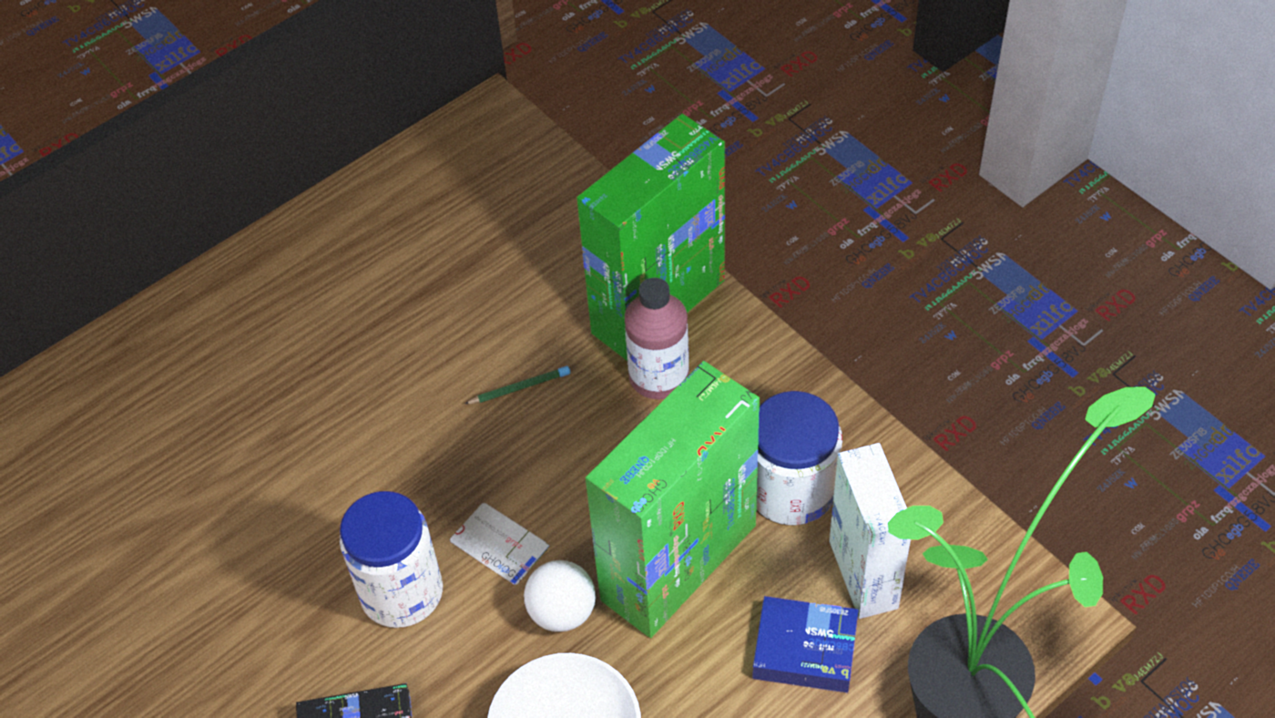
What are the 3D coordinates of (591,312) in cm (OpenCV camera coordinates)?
(-4.8, -4.8, 182.1)

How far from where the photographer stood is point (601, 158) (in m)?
3.112

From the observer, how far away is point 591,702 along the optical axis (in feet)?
5.244

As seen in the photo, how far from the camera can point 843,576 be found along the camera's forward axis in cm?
166.7

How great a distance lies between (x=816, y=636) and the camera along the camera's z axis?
1.606 meters

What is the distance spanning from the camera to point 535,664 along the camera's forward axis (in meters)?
1.589

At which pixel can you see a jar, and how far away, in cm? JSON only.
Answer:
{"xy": [796, 457], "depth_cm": 161.8}

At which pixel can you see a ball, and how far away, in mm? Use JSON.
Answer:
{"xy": [559, 596], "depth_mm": 1602}

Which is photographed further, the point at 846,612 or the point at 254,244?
the point at 254,244

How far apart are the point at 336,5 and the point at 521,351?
41.7cm

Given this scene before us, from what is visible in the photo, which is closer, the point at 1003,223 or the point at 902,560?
the point at 902,560

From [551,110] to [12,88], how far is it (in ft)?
3.375

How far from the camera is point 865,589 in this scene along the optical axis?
1.599 m

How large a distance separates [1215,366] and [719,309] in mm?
1253

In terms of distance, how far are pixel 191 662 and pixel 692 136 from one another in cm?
70.1

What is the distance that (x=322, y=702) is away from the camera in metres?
1.594

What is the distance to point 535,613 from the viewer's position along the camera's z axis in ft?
5.293

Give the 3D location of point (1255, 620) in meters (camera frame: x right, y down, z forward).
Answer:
(0.901, 0.380, 2.529)

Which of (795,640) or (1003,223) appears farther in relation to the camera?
(1003,223)
